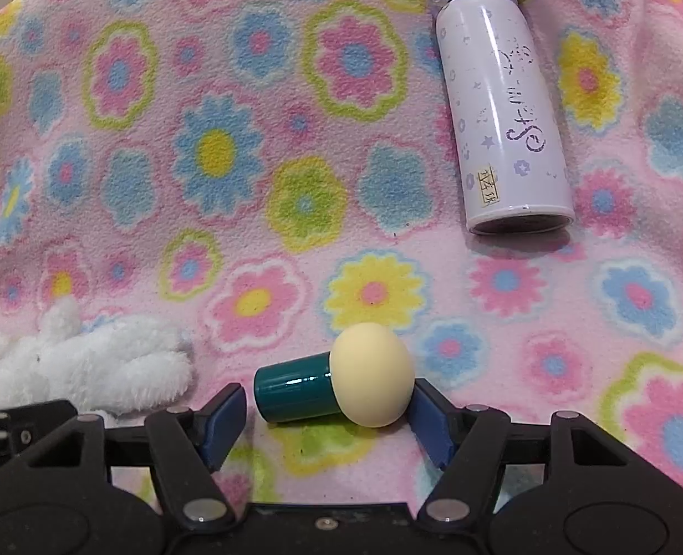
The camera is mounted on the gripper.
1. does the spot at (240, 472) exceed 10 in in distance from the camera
No
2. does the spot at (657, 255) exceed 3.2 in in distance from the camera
Yes
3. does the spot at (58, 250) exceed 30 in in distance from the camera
No
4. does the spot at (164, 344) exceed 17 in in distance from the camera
No
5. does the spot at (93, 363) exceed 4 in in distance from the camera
Yes
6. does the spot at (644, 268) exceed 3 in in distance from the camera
Yes
